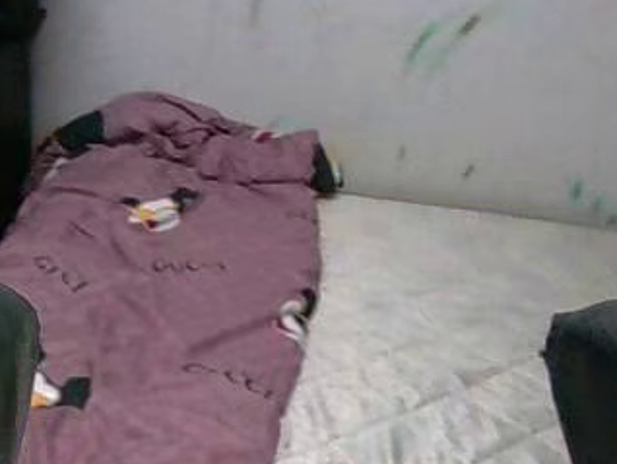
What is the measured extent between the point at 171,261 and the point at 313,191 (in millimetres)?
354

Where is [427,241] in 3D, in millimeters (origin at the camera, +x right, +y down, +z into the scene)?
(182, 17, 1240)

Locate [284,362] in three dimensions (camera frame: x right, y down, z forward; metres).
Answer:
(-0.026, 0.138, 0.826)

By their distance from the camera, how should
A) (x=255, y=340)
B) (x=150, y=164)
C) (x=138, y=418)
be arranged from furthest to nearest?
(x=150, y=164), (x=255, y=340), (x=138, y=418)

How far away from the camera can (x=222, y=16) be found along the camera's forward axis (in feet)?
4.372

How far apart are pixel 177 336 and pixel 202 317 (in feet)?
0.180

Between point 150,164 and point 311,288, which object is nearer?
point 311,288

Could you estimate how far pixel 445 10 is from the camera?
1.315m

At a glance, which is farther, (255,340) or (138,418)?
(255,340)

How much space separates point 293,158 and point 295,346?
1.587ft

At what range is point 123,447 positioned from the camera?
0.650 meters

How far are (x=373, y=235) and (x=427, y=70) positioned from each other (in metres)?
0.311

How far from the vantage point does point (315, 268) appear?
3.416 ft

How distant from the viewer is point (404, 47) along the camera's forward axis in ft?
4.387

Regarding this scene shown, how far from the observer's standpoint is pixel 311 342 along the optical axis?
907 mm

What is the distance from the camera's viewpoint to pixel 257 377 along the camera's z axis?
77.9 cm

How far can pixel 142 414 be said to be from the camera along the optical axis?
0.690 m

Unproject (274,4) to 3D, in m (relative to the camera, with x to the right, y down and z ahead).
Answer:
(-0.058, -0.370, 1.323)

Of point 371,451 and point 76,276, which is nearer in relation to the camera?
point 371,451

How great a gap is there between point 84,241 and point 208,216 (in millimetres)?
191

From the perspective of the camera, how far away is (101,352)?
31.10 inches

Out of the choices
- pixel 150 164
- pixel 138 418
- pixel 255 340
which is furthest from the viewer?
pixel 150 164

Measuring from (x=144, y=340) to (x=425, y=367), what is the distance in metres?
0.314
